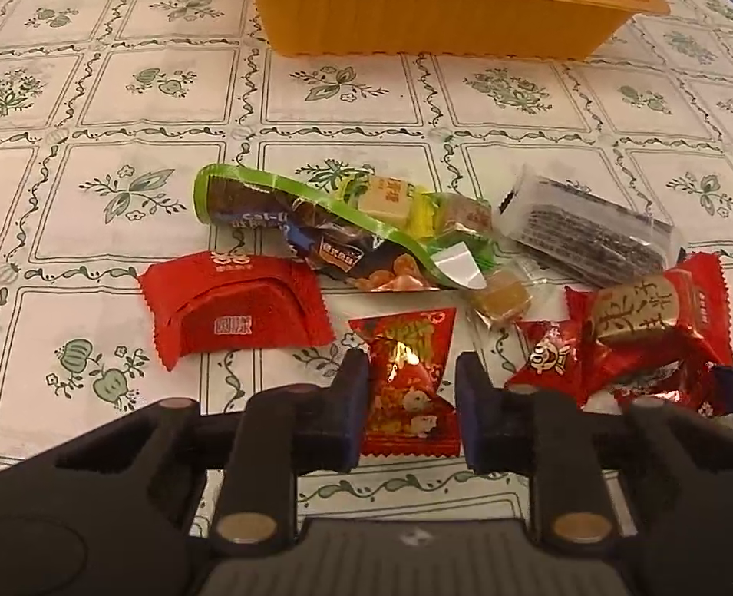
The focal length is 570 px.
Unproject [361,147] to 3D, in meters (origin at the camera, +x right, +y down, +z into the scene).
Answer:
(-0.003, -0.074, 0.275)

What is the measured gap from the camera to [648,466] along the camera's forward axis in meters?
0.079

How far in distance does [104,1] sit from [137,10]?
0.111 feet

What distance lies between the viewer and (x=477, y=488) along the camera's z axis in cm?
18.4

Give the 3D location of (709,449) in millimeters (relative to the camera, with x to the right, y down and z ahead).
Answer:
(53, 26, 77)

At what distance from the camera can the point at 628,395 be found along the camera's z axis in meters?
0.203

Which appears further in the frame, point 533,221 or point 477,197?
point 477,197

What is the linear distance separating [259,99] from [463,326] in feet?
0.544

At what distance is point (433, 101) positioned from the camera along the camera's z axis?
0.302 m

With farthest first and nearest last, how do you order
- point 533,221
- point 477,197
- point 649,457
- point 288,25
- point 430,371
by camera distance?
point 288,25
point 477,197
point 533,221
point 430,371
point 649,457

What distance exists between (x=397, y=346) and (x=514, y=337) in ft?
0.273

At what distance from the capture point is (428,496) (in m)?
0.182

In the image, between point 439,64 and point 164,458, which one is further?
point 439,64

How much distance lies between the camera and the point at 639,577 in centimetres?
5.2

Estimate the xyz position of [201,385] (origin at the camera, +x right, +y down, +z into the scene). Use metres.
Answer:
(-0.058, 0.032, 0.196)

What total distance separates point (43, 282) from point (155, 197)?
6.4cm

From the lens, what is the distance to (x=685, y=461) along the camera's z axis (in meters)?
0.071

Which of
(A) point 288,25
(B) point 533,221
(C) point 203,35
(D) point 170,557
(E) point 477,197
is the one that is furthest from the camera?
(C) point 203,35

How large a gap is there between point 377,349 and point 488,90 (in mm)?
222

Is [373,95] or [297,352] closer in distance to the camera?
[297,352]

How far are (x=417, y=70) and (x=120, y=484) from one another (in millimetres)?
302

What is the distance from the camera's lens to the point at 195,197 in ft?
0.671

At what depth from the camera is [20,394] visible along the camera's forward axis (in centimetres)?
18.3
